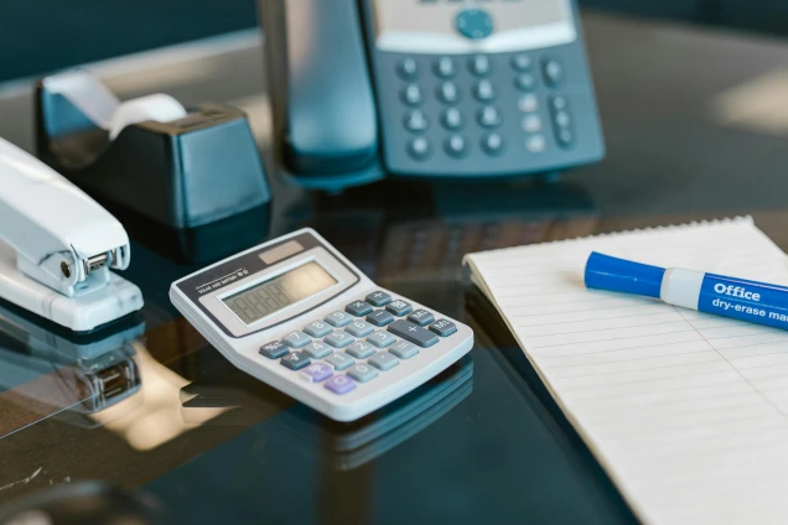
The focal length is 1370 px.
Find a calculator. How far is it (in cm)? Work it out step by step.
Pixel: (319, 326)
Edges: (172, 284), (452, 363)
Size in the image = sqrt((452 - 172)**2 + (363 - 284)**2) = 291 px
True size ~ 12.3 cm
Distance from the camera = focal length * true size / size in the image = 1370 * 12.3 / 291 = 57.9 cm
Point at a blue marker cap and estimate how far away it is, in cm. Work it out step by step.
Pixel: (622, 275)
Edges: (585, 268), (662, 282)
Size in the image = sqrt((662 - 585)**2 + (282 - 268)**2) = 78 px
True size ~ 3.5 cm
Distance from the camera = focal length * true size / size in the image = 1370 * 3.5 / 78 = 61.5 cm
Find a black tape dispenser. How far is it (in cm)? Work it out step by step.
Pixel: (149, 151)
Edges: (37, 114), (270, 193)
Size in the image = sqrt((270 - 37)**2 + (193 - 114)**2) = 246 px
True size ~ 12.4 cm
Distance from the camera = focal length * true size / size in the image = 1370 * 12.4 / 246 = 69.1 cm
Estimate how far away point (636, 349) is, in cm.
57.3
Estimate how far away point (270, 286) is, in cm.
60.3
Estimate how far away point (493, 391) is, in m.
0.561
